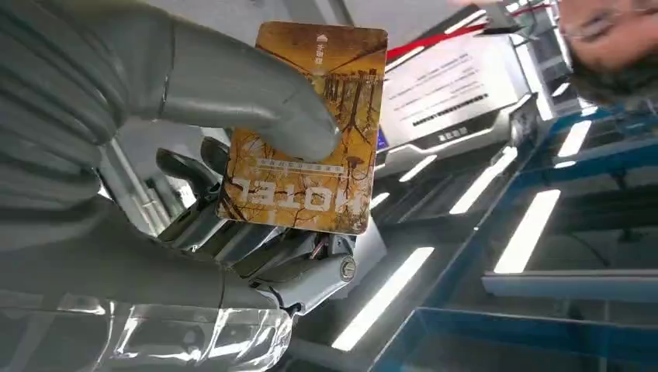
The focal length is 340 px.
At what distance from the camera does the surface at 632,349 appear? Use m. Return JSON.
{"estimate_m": 1.604}
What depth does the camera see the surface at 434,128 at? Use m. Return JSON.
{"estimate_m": 8.302}
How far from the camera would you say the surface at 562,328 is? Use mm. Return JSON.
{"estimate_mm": 1767}
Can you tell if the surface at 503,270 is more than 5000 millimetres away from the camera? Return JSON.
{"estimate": false}
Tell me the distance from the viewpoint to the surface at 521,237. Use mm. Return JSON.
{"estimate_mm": 2847}
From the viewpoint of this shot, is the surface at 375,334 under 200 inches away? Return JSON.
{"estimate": true}
